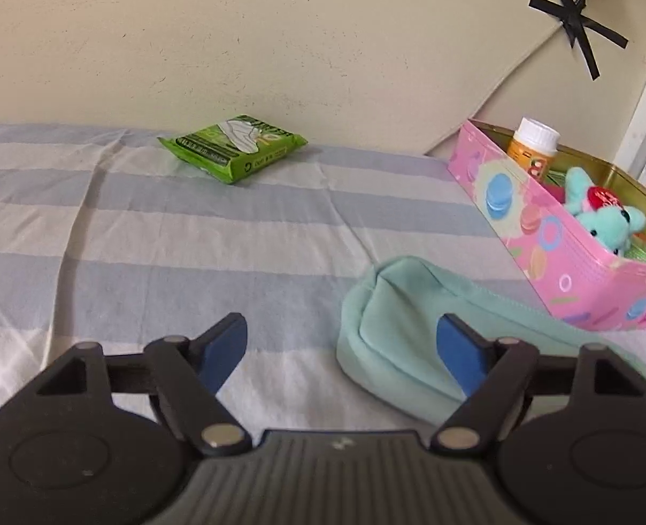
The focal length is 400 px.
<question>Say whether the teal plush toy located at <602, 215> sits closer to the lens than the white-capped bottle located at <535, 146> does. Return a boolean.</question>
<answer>true</answer>
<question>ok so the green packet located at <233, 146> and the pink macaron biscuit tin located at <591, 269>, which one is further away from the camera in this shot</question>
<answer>green packet</answer>
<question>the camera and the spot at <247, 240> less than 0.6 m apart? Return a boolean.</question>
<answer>true</answer>
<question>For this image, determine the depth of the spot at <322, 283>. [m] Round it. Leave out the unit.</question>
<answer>0.27</answer>
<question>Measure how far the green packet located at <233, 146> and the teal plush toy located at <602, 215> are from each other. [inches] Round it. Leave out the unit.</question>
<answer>13</answer>
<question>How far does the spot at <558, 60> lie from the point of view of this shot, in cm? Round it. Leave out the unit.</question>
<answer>45</answer>
